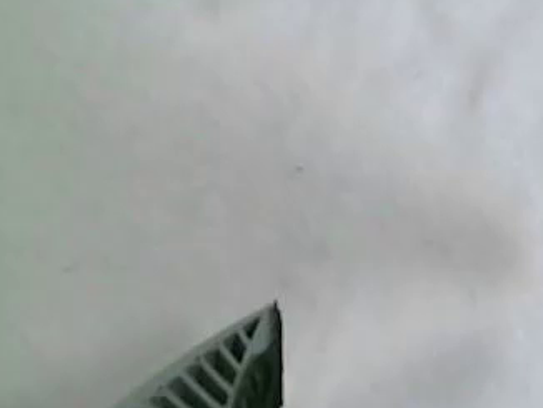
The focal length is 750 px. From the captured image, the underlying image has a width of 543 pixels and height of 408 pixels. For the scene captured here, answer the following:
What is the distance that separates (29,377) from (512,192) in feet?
0.344

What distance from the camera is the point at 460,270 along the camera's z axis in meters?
0.141

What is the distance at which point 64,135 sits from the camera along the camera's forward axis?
0.508 feet

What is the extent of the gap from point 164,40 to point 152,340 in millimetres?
60

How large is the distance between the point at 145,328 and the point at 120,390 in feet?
0.047

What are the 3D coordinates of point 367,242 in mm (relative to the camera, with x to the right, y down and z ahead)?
(19, 7, 144)

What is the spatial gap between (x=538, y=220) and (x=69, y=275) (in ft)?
0.308

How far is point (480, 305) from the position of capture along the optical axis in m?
0.141

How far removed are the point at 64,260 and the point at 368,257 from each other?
62 millimetres

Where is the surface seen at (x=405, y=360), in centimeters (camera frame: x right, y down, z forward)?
(2.6, 3.0, 14.5)

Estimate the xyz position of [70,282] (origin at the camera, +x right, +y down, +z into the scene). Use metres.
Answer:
(-0.041, 0.016, 0.157)

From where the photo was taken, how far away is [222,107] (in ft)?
0.485

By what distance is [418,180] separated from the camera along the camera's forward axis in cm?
14.1

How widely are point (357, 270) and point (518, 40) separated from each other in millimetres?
53

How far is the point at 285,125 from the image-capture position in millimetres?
146

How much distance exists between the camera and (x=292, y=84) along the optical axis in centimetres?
14.5

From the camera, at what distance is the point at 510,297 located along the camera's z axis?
0.140 metres

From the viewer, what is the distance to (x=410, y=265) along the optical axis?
0.143 meters
